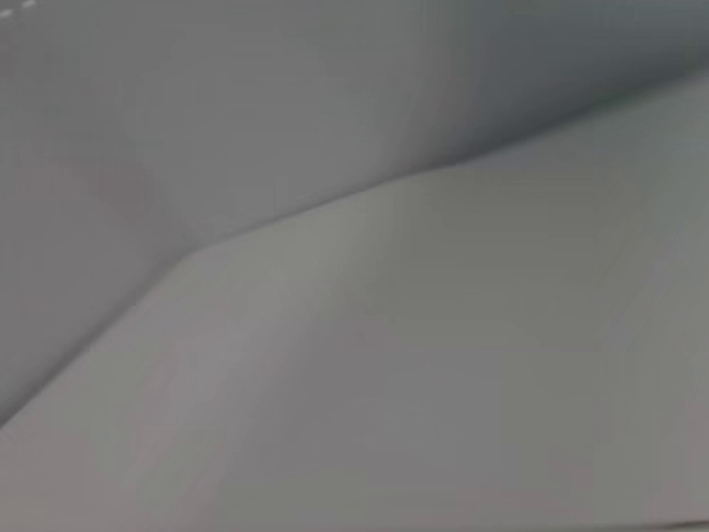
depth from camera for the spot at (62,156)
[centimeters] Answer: 111.7
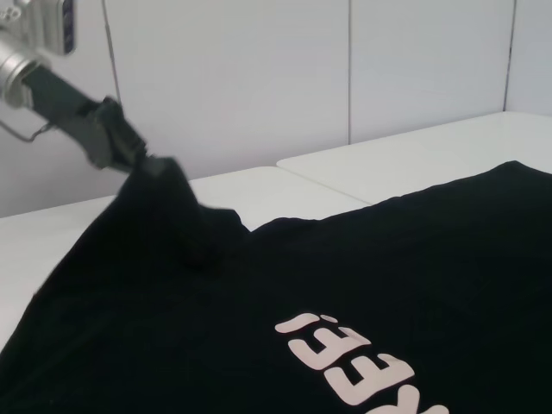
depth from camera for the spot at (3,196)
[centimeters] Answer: 74.1
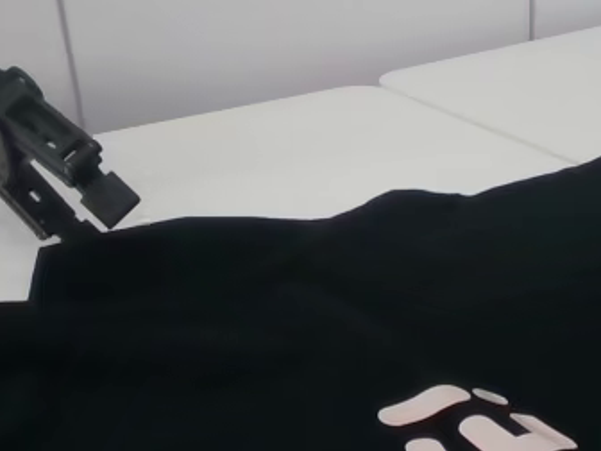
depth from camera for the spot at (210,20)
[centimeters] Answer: 84.8
